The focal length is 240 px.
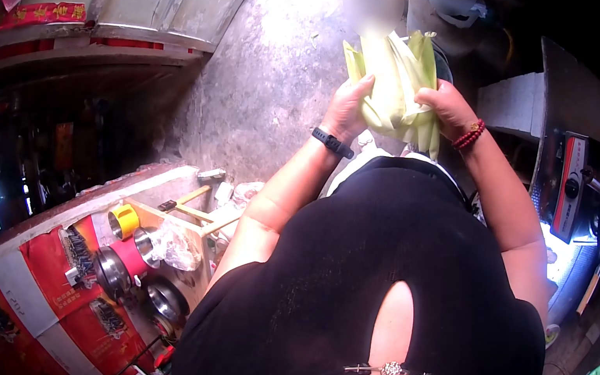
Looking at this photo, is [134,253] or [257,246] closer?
[257,246]

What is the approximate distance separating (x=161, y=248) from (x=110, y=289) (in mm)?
365

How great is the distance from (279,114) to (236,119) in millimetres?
311

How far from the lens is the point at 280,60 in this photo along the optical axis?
49.00 inches

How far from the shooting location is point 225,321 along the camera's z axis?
17.7 centimetres

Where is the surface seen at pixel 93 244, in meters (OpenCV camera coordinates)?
(-1.094, 0.296, 0.888)

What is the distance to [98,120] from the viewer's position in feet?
6.166

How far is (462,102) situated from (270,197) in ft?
1.057

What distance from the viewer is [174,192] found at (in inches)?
56.26

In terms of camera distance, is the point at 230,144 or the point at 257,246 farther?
the point at 230,144

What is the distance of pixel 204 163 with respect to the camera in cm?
165.1

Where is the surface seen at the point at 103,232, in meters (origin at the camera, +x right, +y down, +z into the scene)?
(-1.056, 0.235, 0.946)

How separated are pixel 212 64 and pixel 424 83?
1.485 meters

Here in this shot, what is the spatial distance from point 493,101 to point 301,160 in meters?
0.916

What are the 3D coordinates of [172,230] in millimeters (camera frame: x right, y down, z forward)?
(-528, 176, 882)

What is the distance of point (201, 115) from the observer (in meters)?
1.550

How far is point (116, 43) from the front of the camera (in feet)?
2.542

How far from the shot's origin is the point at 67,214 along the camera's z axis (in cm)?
77.6

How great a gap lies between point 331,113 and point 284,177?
0.405ft

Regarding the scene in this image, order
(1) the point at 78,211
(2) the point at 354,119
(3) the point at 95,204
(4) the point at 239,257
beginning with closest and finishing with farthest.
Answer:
(4) the point at 239,257
(2) the point at 354,119
(1) the point at 78,211
(3) the point at 95,204

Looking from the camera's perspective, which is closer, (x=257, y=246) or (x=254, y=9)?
(x=257, y=246)

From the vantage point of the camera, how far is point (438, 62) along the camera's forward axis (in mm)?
715

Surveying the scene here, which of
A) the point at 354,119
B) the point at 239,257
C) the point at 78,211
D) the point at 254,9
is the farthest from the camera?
the point at 254,9
